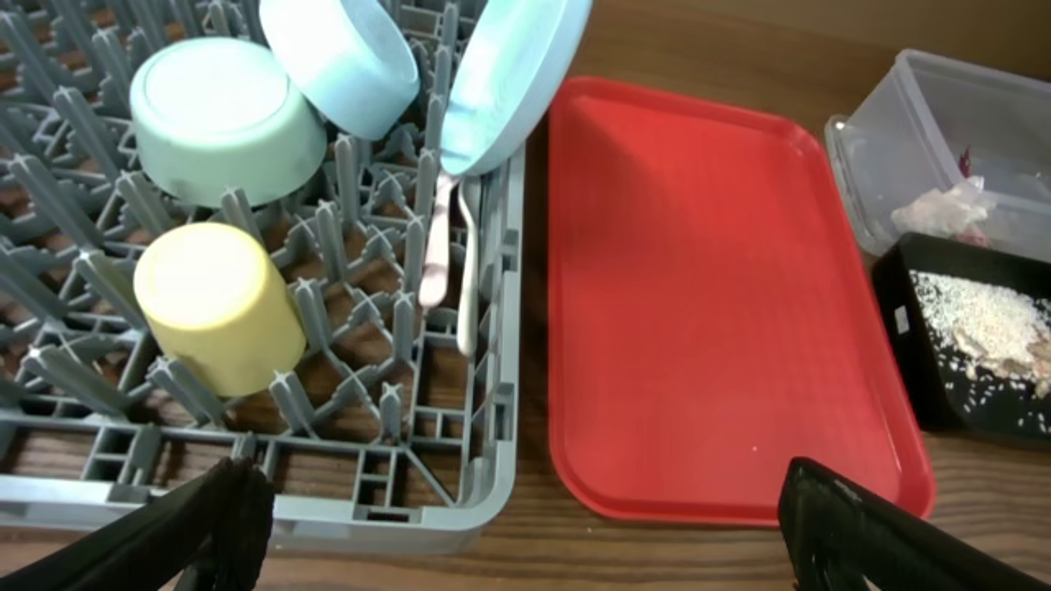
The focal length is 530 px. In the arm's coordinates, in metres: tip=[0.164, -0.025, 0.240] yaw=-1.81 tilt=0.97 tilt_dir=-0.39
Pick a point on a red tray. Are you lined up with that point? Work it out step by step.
Red tray: at (725, 371)
Going straight down, the gripper lands at: (435, 556)
Offset right in the image ≈ 0.214 m
Offset up in the image ≈ 0.135 m
Image right, in the arm's axes = (cos(yaw), sin(yaw)) = (cos(-1.81), sin(-1.81)) = (-0.237, -0.972)
Image up, in the arm's axes = (-sin(yaw), cos(yaw)) = (0.972, -0.237)
Move = offset right × image right + offset up × image up = 0.214 × (-0.237, -0.972) + 0.135 × (0.972, -0.237) = (0.081, -0.240) m
Target = tip + move = (0.164, -0.025) + (0.081, -0.240) = (0.245, -0.265) m
Length of the move = √(0.081² + (-0.240)²) = 0.253 m
Lined up (within 0.02 m)? 0.253 ≥ 0.02, so no
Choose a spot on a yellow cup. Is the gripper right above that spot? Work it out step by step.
Yellow cup: at (209, 284)
Going straight down, the gripper lands at: (435, 556)
Offset right in the image ≈ -0.118 m
Offset up in the image ≈ 0.105 m
Image right, in the arm's axes = (cos(yaw), sin(yaw)) = (cos(-1.81), sin(-1.81)) = (-0.237, -0.972)
Image up, in the arm's axes = (-sin(yaw), cos(yaw)) = (0.972, -0.237)
Move = offset right × image right + offset up × image up = -0.118 × (-0.237, -0.972) + 0.105 × (0.972, -0.237) = (0.130, 0.090) m
Target = tip + move = (0.164, -0.025) + (0.130, 0.090) = (0.294, 0.065) m
Length of the move = √(0.130² + 0.090²) = 0.158 m
Lined up (within 0.02 m)? 0.158 ≥ 0.02, so no
